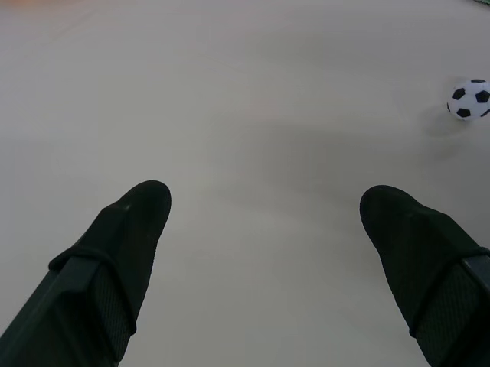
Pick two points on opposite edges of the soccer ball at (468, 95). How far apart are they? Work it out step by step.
Actual size ~ 2.3 cm
Edge pixels: (468, 79), (468, 120)
Size in the image = 120 - 79 = 41 px
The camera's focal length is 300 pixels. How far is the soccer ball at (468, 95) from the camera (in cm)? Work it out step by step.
Distance = focal length * actual size / size in the image = 300 * 2.3 / 41 = 16.8 cm
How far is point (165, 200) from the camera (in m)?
0.101
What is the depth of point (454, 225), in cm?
7.1
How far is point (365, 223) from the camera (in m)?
0.102
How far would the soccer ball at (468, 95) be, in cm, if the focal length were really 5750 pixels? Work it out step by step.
Distance = focal length * actual size / size in the image = 5750 * 2.3 / 41 = 322.6 cm
